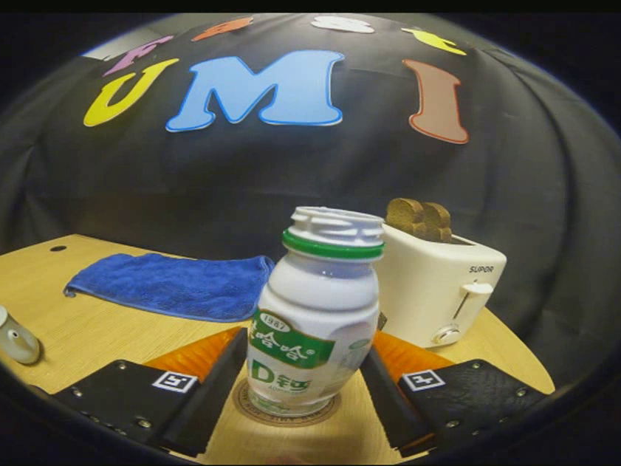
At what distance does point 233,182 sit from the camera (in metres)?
0.382

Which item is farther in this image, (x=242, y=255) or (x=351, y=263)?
(x=242, y=255)

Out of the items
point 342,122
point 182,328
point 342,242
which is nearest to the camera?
point 342,242

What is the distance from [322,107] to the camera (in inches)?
13.31

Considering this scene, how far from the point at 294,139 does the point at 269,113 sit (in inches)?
3.07

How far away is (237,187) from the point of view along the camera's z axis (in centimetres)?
38.4

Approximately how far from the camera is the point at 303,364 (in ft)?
0.264

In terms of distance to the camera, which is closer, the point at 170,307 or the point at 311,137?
the point at 170,307

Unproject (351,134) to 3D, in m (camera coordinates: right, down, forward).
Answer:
(0.078, -0.200, 0.354)

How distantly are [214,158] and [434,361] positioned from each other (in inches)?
17.39

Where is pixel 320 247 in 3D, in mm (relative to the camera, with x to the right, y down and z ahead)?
(3, 6, 80)

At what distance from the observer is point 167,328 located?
0.646ft

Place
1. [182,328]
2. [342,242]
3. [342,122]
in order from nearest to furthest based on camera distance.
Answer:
[342,242] < [182,328] < [342,122]

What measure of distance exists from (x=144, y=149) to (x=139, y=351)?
466mm

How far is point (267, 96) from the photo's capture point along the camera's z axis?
12.98 inches

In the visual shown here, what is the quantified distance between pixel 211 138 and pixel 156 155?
14.1 cm

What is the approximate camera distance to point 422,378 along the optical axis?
0.063 metres

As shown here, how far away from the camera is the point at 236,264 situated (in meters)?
0.374

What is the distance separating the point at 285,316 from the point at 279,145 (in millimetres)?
355

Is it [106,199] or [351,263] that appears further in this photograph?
[106,199]

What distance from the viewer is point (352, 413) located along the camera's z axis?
123 millimetres

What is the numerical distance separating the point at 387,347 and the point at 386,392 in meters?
0.041

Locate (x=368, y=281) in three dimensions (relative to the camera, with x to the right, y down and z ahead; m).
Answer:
(0.024, 0.022, 0.088)
